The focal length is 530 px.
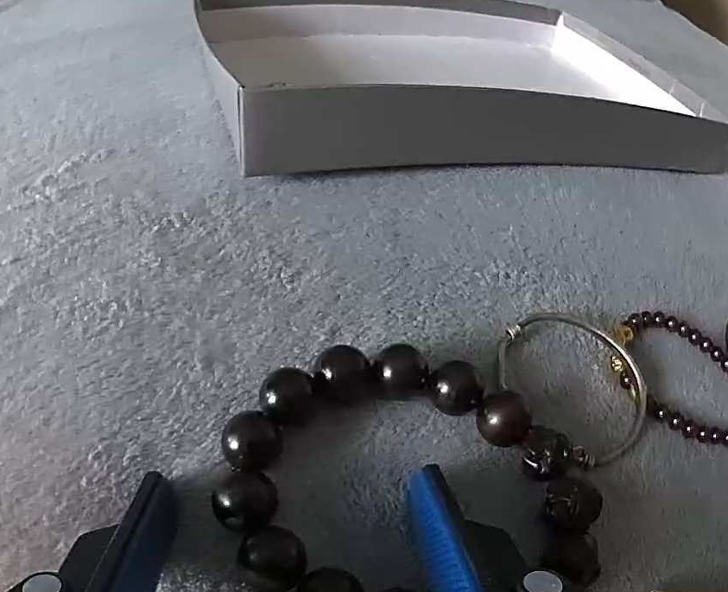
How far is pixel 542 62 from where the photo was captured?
1.174 ft

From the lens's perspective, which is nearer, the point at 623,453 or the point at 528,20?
the point at 623,453

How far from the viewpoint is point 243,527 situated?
0.338 feet

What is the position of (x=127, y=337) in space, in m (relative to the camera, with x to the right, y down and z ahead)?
(-0.066, 0.011, 0.138)

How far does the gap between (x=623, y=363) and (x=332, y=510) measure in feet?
0.336

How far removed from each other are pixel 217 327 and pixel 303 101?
0.084 meters

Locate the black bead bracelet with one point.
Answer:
[406, 489]

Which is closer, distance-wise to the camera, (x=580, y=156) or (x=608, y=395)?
(x=608, y=395)

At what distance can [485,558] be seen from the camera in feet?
0.266

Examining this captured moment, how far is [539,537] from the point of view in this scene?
11.3cm

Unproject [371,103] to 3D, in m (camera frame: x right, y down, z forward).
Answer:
(0.004, -0.069, 0.183)

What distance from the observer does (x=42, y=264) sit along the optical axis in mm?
153

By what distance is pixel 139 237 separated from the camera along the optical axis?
0.168 meters

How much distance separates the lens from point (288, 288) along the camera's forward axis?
15.9cm

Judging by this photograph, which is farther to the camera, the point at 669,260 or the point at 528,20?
the point at 528,20

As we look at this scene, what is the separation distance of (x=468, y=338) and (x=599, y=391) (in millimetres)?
44

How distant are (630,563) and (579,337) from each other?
2.89 inches

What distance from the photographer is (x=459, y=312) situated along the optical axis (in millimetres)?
161
